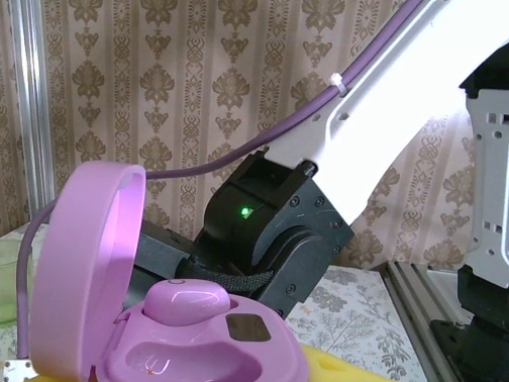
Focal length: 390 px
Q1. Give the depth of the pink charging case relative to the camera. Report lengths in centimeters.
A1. ~7 cm

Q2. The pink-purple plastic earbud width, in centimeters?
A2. ~1 cm

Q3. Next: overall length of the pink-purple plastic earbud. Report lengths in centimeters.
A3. ~2 cm

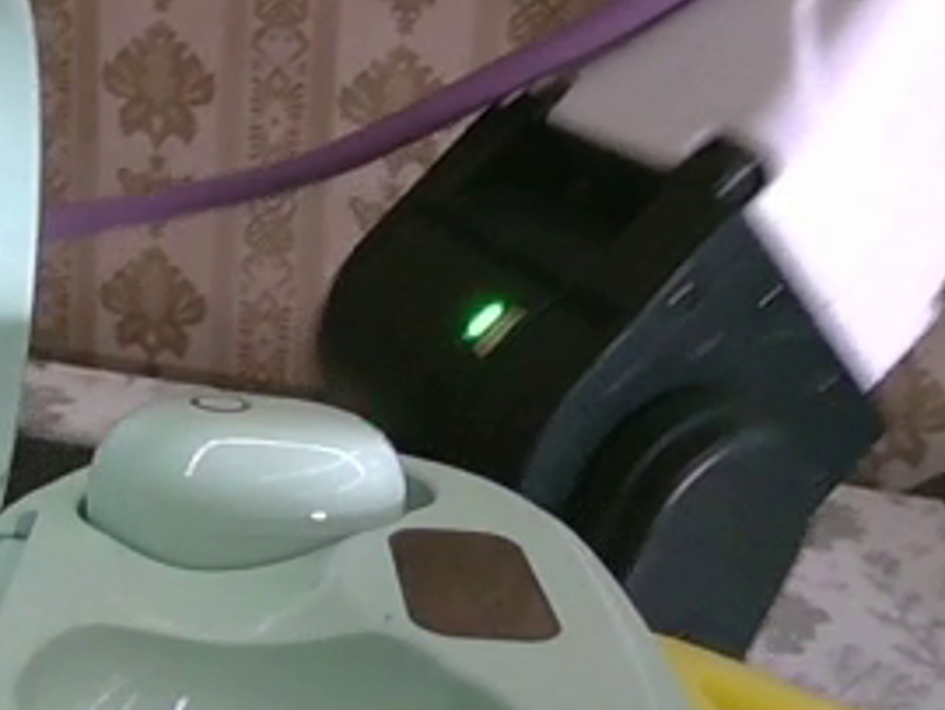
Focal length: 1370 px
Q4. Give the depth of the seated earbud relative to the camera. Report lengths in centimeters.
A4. ~8 cm

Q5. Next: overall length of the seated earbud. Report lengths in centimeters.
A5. ~2 cm

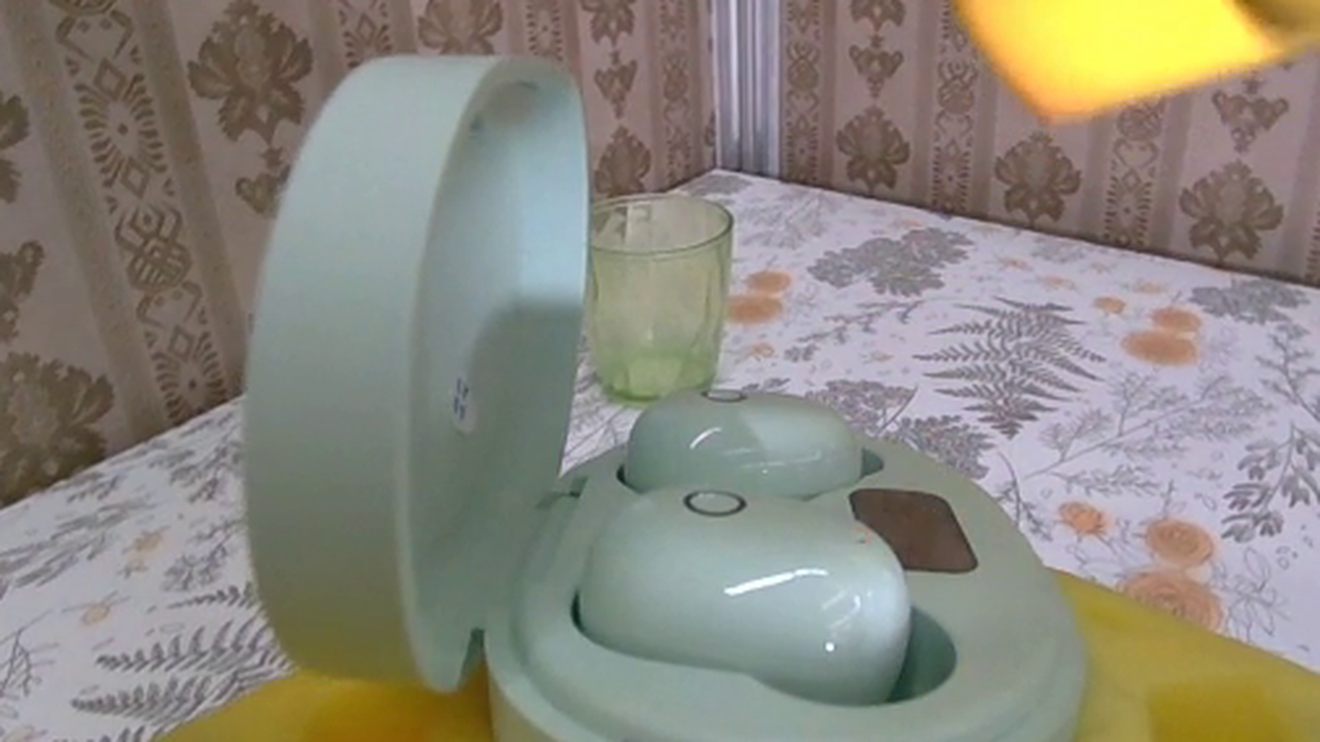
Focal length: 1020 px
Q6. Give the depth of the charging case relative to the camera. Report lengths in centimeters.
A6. ~5 cm

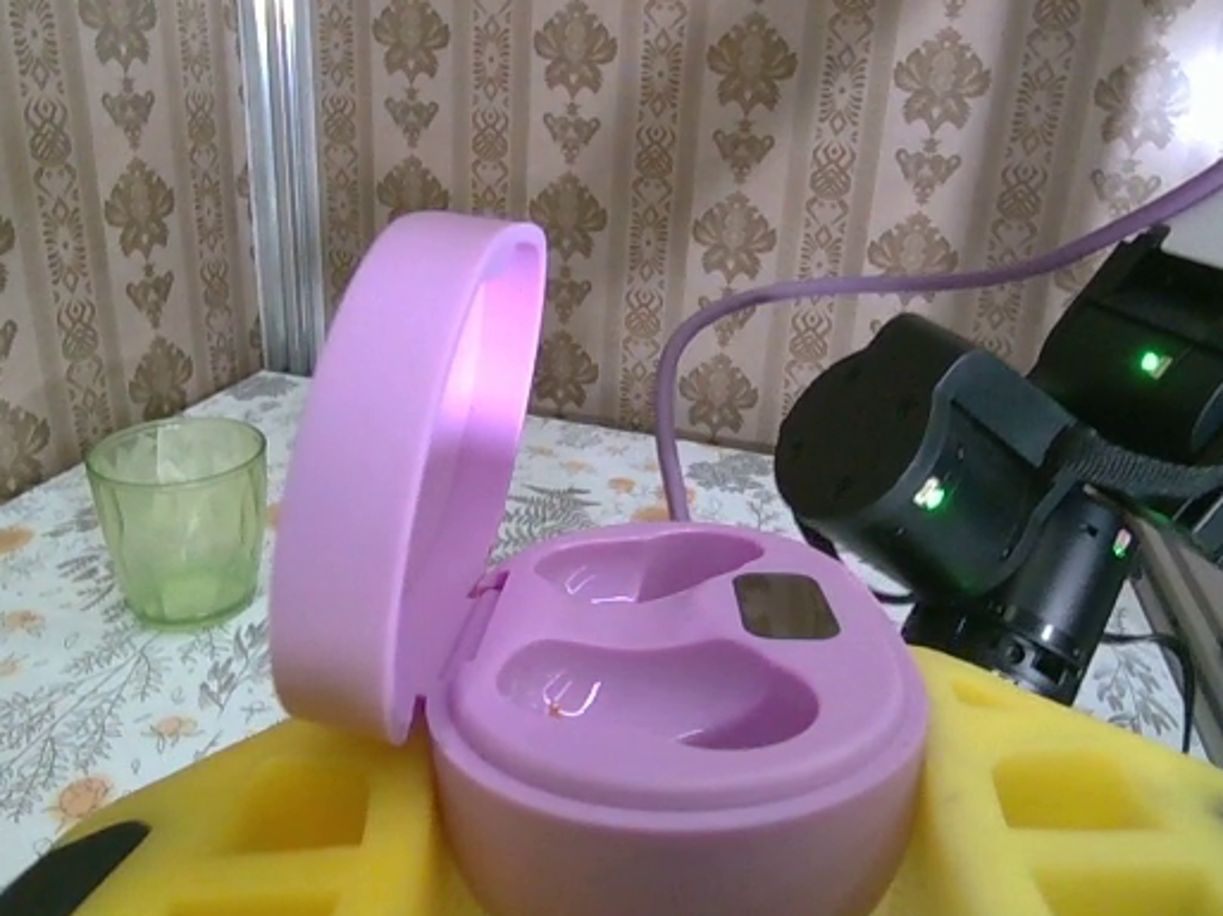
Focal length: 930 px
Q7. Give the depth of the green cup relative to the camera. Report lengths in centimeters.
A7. ~44 cm

